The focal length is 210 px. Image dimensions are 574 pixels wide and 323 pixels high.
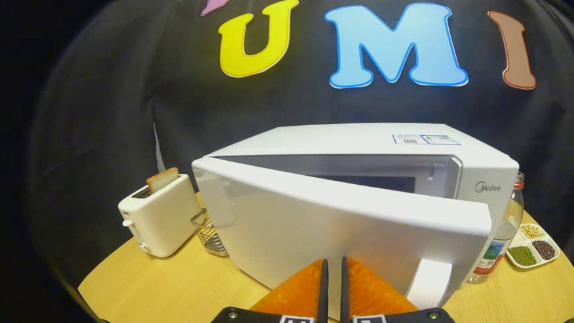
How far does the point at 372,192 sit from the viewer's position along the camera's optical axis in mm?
122

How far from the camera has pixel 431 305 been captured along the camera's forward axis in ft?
0.219

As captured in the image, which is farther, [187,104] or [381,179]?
[187,104]

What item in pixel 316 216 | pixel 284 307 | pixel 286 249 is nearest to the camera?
pixel 284 307

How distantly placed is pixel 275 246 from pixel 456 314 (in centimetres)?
27.3

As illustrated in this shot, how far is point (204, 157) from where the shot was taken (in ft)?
0.934

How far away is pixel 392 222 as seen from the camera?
0.097m

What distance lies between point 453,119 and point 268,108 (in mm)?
497

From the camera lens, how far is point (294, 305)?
80 mm

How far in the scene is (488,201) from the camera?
0.429 ft

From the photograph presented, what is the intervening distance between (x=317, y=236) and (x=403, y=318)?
0.301 feet

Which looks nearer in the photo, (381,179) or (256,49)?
(381,179)

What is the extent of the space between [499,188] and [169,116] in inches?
39.65

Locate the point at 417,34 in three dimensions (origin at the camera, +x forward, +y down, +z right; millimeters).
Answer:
(355, -370, 283)

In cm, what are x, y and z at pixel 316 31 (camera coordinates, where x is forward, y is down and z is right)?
(48.0, -41.3, 5.2)

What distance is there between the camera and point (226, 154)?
274 mm

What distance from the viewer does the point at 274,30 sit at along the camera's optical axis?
53.3 cm

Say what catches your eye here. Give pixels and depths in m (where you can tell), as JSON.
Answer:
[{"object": "table", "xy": [164, 298]}, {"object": "microwave door", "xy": [333, 227], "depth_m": 0.127}]
